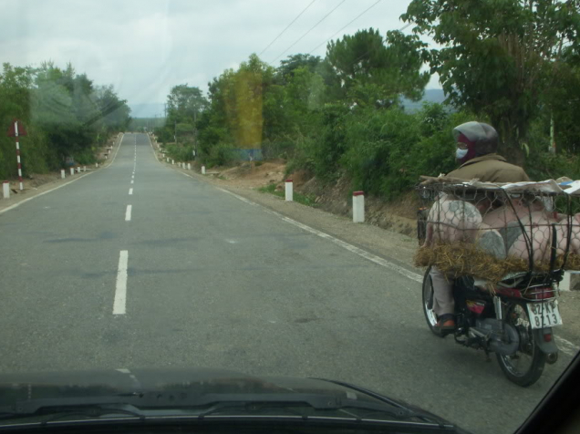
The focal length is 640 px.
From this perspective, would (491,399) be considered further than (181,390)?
Yes

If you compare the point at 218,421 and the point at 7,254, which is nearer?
the point at 218,421

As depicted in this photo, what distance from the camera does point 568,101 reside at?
459 inches

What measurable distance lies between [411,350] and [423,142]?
8909mm

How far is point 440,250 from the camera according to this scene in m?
4.40

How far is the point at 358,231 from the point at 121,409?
433 inches

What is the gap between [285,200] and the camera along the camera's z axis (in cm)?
2121

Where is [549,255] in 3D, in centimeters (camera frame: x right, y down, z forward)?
(167, 25, 410)

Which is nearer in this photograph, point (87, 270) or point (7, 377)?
point (7, 377)

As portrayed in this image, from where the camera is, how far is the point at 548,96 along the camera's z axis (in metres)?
11.2

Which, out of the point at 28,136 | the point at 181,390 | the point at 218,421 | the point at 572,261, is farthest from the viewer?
the point at 28,136

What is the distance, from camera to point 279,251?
10.2 m

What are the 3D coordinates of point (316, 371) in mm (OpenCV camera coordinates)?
(200, 1144, 4757)

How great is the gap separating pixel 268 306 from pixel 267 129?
3759cm

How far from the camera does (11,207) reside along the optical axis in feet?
60.0

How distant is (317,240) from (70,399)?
29.6ft

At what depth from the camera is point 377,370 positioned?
475 centimetres

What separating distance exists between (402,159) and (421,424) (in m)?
13.0

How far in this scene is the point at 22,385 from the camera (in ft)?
9.27

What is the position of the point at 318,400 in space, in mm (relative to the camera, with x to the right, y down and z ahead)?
(117, 747, 2614)

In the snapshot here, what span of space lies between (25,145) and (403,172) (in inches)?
1116

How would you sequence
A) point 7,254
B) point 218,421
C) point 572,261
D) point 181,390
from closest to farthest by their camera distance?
point 218,421
point 181,390
point 572,261
point 7,254

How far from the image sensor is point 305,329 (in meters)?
5.87
